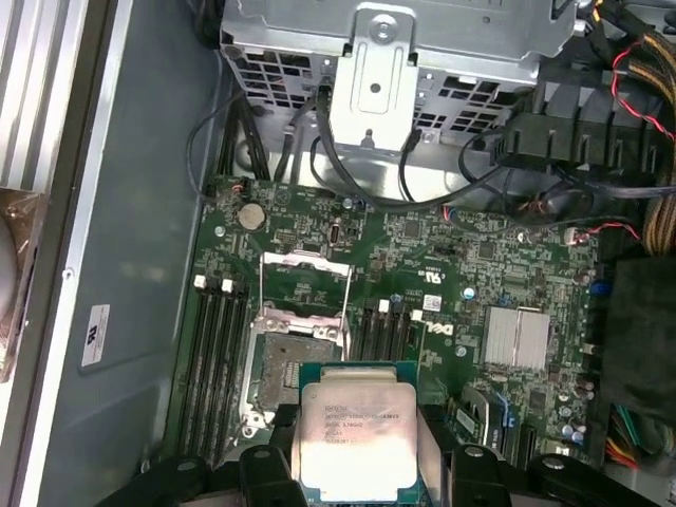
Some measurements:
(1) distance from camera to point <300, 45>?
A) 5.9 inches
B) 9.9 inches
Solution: B) 9.9 inches
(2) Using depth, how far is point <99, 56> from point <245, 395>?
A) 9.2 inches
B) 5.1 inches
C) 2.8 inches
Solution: A) 9.2 inches
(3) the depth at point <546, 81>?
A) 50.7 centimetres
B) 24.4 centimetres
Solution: B) 24.4 centimetres
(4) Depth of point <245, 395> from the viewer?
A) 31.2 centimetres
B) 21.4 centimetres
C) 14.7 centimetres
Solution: A) 31.2 centimetres
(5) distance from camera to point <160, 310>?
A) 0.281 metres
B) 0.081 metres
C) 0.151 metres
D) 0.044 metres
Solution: A) 0.281 metres
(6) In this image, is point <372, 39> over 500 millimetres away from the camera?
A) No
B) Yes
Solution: A) No
